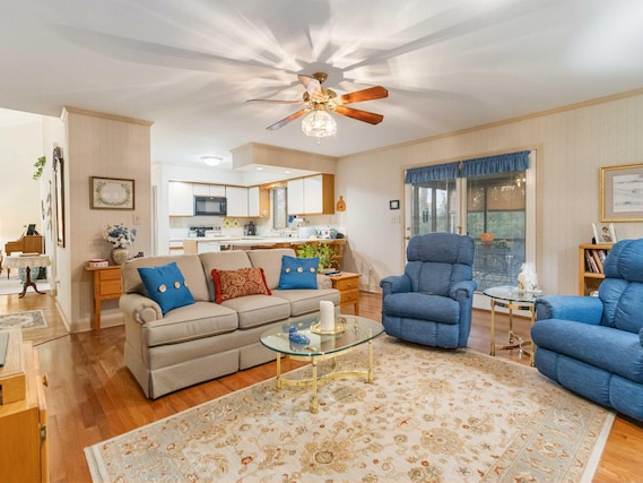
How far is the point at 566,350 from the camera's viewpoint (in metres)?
2.46

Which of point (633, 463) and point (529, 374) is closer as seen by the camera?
point (633, 463)

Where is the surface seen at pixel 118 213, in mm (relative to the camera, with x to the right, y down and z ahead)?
(-2514, -350, 4212)

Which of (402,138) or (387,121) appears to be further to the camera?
(402,138)

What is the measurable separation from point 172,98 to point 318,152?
3.06 meters

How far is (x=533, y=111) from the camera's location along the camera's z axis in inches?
166

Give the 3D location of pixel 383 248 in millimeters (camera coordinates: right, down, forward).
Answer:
(1068, 116, 6029)

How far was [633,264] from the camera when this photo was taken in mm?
2737

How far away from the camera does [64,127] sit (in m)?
3.94

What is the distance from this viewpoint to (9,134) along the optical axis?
26.3 ft

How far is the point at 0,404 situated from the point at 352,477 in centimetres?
146

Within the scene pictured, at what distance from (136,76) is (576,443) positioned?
4.13 meters

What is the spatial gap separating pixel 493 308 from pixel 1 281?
9.36 m

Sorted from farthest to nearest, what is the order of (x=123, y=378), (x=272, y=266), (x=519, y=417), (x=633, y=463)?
(x=272, y=266), (x=123, y=378), (x=519, y=417), (x=633, y=463)

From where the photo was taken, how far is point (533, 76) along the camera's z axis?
3236 millimetres

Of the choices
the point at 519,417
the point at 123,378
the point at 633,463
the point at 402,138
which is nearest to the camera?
the point at 633,463

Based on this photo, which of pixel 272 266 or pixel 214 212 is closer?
pixel 272 266

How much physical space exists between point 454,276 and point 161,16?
3.35 meters

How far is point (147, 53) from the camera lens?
2.64m

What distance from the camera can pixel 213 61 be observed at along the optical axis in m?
2.78

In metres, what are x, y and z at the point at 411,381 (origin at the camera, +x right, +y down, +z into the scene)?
(0.69, 1.07, 2.67)

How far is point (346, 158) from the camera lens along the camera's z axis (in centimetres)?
659

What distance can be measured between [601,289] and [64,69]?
4.81m
